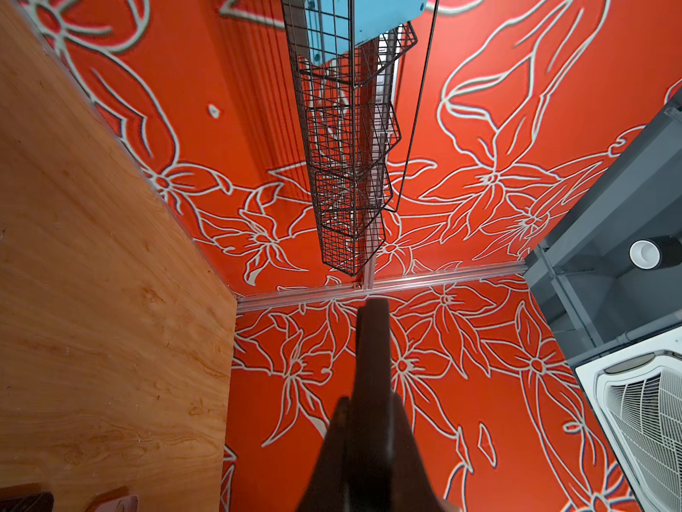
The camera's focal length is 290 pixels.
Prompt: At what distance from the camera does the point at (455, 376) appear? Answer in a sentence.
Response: The depth of the point at (455, 376) is 79.1 centimetres.

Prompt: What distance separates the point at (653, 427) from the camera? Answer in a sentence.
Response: The z-distance from the camera to the point at (653, 427) is 155.2 centimetres.

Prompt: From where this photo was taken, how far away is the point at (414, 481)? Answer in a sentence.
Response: The range from the camera to the point at (414, 481) is 6.2 centimetres.

